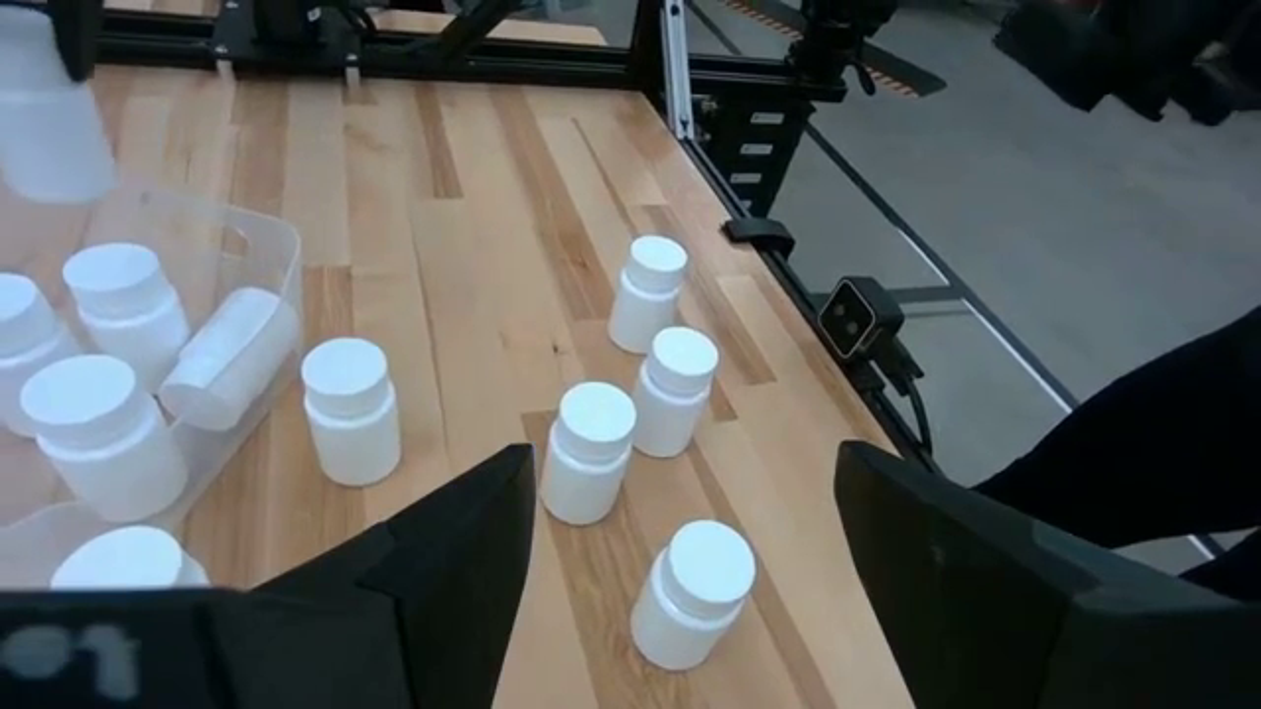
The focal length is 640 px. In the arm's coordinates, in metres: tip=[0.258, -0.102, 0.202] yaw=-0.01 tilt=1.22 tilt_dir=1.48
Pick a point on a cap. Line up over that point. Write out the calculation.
Cap: at (706, 564)
Where the gripper would land: below the image
Error right in the image ~ 0.045 m
Error up in the image ~ 0.067 m
Image right, in the arm's axes = (cos(yaw), sin(yaw)) = (cos(-0.01), sin(-0.01)) = (1.000, -0.010)
Image up, in the arm's axes = (-sin(yaw), cos(yaw)) = (0.010, 1.000)
Move = error right * image right + error up * image up = 0.045 * (1.000, -0.010) + 0.067 * (0.010, 1.000) = (0.046, 0.067) m
Target = tip + move = (0.258, -0.102) + (0.046, 0.067) = (0.304, -0.035) m
Distance to move = sqrt(0.046**2 + 0.067**2) = 0.081 m
Lined up to begin with (within 0.02 m)? 0.081 >= 0.02, so no
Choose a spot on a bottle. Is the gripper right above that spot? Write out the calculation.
Bottle: at (588, 440)
Where the gripper would land: below the image
Error right in the image ~ -0.005 m
Error up in the image ~ 0.122 m
Image right, in the arm's axes = (cos(yaw), sin(yaw)) = (cos(-0.01), sin(-0.01)) = (1.000, -0.010)
Image up, in the arm's axes = (-sin(yaw), cos(yaw)) = (0.010, 1.000)
Move = error right * image right + error up * image up = -0.005 * (1.000, -0.010) + 0.122 * (0.010, 1.000) = (-0.004, 0.122) m
Target = tip + move = (0.258, -0.102) + (-0.004, 0.122) = (0.254, 0.020) m
Distance to move = sqrt((-0.004)**2 + 0.122**2) = 0.122 m
Lined up (within 0.02 m)? 0.122 >= 0.02, so no
